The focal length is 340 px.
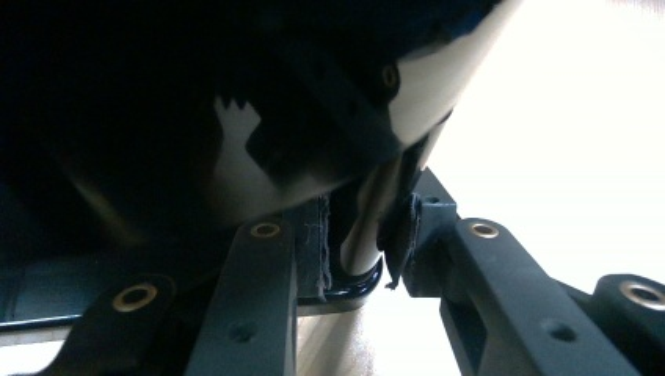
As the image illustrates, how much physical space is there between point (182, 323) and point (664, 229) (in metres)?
0.19

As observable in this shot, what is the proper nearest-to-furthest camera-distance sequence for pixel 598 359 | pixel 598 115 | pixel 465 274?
pixel 598 359 < pixel 465 274 < pixel 598 115

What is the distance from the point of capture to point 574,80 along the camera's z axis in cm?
19.9

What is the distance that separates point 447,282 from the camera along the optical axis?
80 mm

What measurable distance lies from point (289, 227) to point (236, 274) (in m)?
0.02

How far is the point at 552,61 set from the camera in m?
0.21

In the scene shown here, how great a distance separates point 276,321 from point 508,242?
0.05 m

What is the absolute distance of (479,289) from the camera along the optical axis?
2.55 inches

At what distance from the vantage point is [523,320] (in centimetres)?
5.4

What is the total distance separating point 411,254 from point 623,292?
0.131ft

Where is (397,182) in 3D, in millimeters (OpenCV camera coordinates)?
(15, -1, 78)

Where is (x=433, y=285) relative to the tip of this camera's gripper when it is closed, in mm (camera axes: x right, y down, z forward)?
(16, 23, -24)

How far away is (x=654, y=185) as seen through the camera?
161mm

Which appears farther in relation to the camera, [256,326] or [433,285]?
[433,285]

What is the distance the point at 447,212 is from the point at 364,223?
0.067ft

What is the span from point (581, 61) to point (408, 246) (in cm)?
20.9

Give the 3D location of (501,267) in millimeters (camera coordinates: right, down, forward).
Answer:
(33, 15, 66)

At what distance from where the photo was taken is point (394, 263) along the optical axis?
91 millimetres

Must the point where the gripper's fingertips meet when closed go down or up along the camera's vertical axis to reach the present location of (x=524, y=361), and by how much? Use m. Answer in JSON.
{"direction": "down", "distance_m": 0.023}

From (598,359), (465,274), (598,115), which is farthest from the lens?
(598,115)

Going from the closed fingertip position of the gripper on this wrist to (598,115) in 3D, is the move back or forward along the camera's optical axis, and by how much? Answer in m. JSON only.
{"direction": "forward", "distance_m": 0.073}

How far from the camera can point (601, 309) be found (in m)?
0.06

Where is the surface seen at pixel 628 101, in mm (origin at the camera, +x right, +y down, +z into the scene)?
(169, -50, 193)

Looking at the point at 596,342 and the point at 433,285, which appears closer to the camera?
the point at 596,342

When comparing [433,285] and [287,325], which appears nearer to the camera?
[287,325]

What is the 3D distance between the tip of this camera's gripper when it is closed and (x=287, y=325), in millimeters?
62

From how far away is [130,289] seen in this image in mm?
64
